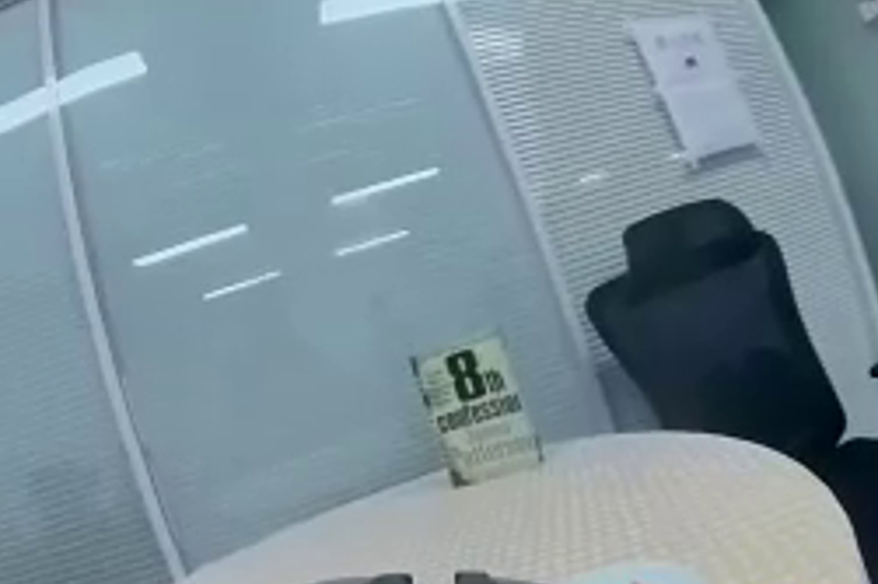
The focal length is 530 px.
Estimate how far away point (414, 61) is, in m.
1.32
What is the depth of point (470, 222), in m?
1.29
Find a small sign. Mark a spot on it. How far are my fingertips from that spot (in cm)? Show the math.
Where the fingertips would meet: at (396, 568), depth ≈ 10.7 cm
Small sign: at (470, 386), depth ≈ 90.4 cm
Ahead = object depth - fingertip depth = 90.4 - 10.7 = 79.7 cm
Right of the fingertips ≈ 7.8 cm
Down from the fingertips ≈ 6.3 cm
Distance = √(ahead² + right² + down²) = √(79.7² + 7.8² + 6.3²) = 80.3 cm
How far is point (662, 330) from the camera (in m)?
1.13
